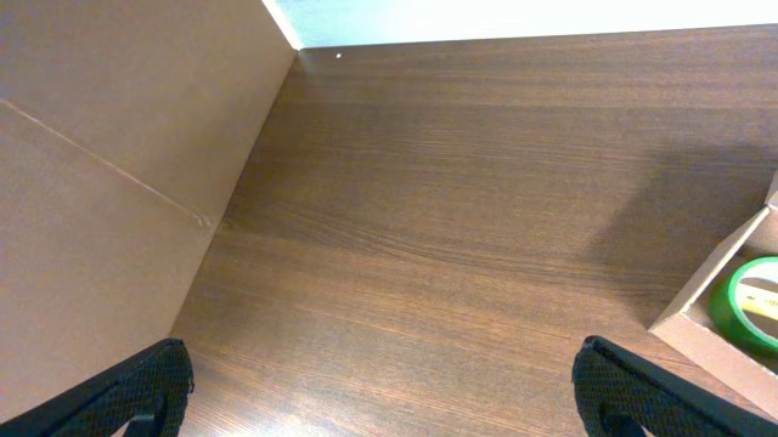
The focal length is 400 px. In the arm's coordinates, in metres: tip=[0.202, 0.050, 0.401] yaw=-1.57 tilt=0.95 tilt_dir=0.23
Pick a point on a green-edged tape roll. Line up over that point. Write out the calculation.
Green-edged tape roll: pixel (736, 325)
Going straight down, the gripper lands at: (495, 404)
Offset right in the picture ~ 0.238 m
Offset up in the picture ~ 0.068 m
Picture right, in the arm's axes = (cos(yaw), sin(yaw)) = (cos(-1.57), sin(-1.57)) = (0.001, -1.000)
Picture up, in the arm's axes = (-sin(yaw), cos(yaw)) = (1.000, 0.001)
Move = offset right * picture right + offset up * picture up = 0.238 * (0.001, -1.000) + 0.068 * (1.000, 0.001) = (0.068, -0.238) m
Target = tip + move = (0.202, 0.050) + (0.068, -0.238) = (0.270, -0.188) m
Distance to move = sqrt(0.068**2 + (-0.238)**2) = 0.248 m
Lined up before moving (within 0.02 m)? 0.248 >= 0.02, so no
